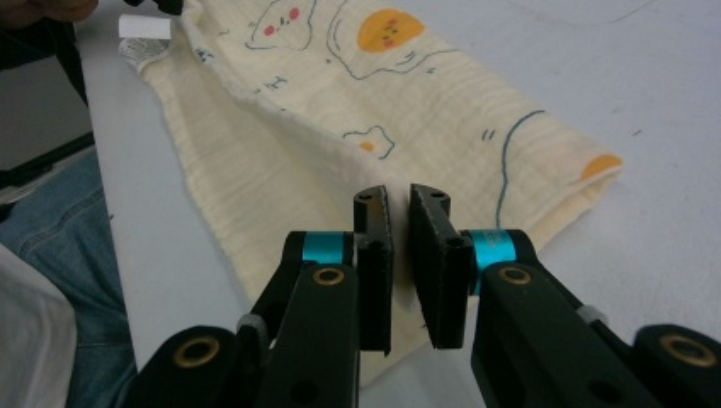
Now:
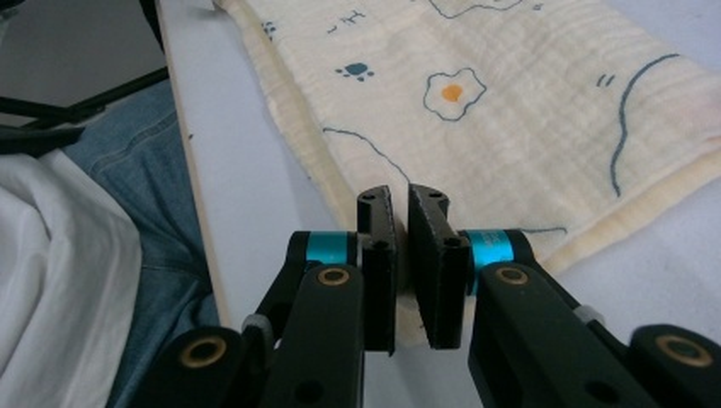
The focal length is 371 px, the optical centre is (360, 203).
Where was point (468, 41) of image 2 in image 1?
[372, 104]
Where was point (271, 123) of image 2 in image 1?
[193, 196]
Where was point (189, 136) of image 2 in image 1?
[111, 216]
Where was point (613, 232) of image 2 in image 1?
hidden
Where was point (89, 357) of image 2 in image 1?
out of view
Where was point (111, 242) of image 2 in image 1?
[41, 326]
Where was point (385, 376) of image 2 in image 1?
out of view
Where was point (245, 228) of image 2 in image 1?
[168, 306]
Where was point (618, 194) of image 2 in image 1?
hidden
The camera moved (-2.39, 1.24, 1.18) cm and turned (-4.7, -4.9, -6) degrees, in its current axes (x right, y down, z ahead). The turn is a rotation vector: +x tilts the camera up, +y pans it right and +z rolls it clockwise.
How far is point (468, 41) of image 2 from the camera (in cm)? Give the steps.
Match in image 1: (372, 104)
Lens distortion: small
Without the rotation = (372, 104) rotated by (4.7, 4.9, 6) degrees = (417, 73)
Parallax in x = 417 - 468 = -51 px
Pixels from centre = 417 - 360 = 57 px
Depth = (focal length · move right - pixels from centre · move ahead) / parallax = (371 · (-2.39) - 57 · 1.18) / (-51) = (-886.69 - 67.26) / (-51) = -953.95 / (-51) = 18.7 cm
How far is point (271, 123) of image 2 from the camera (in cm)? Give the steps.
Match in image 1: (193, 196)
Lens distortion: small
Without the rotation = (193, 196) rotated by (4.7, 4.9, 6) degrees = (232, 151)
Parallax in x = 232 - 271 = -39 px
Pixels from centre = 232 - 360 = -128 px
Depth = (focal length · move right - pixels from centre · move ahead) / parallax = (371 · (-2.39) - (-128) · 1.18) / (-39) = (-886.69 - (-151.04)) / (-39) = -735.65 / (-39) = 18.9 cm
